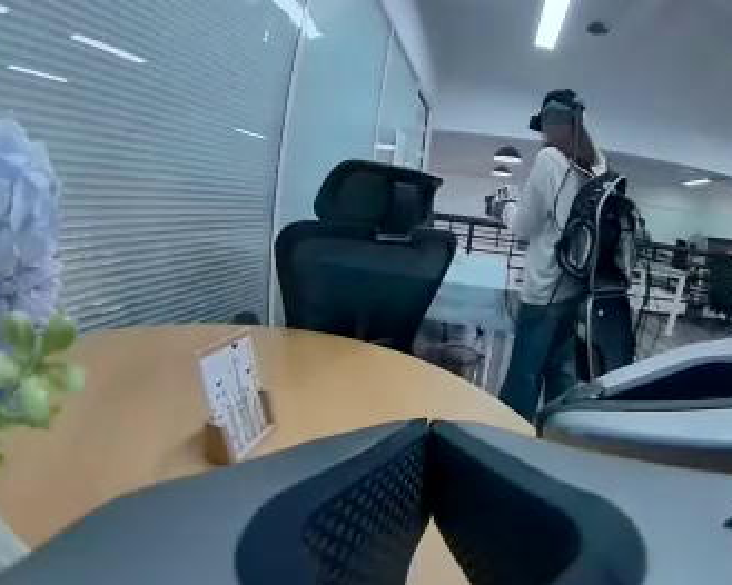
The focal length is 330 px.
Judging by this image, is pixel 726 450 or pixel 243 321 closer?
pixel 726 450

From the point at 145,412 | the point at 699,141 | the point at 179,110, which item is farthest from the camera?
the point at 699,141

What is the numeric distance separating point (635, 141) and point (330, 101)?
3.959 meters

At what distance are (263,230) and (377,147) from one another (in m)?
1.437

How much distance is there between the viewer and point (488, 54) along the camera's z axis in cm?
325.9

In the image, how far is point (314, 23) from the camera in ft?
4.122

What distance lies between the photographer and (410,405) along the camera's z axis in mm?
552

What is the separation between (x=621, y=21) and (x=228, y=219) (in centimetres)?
392.9

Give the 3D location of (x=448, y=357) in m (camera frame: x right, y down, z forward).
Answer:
(0.572, 0.469, 2.339)

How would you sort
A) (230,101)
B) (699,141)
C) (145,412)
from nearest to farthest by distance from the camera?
(145,412) → (230,101) → (699,141)

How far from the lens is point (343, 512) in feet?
0.230

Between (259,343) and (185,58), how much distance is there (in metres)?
0.784

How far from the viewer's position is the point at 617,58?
101.30 inches

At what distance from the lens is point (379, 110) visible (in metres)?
2.284

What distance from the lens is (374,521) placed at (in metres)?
0.080

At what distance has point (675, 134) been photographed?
282.8 centimetres

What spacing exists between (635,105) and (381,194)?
441.9 cm

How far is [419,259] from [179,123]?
0.768 metres

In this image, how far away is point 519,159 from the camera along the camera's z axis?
3913 mm

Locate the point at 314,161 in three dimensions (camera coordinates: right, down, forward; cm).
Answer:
(-26.6, -63.3, 158.5)

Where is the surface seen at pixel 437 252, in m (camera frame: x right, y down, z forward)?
(0.199, -0.112, 0.929)

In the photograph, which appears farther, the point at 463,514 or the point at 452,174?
the point at 452,174

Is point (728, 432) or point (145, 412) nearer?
point (728, 432)
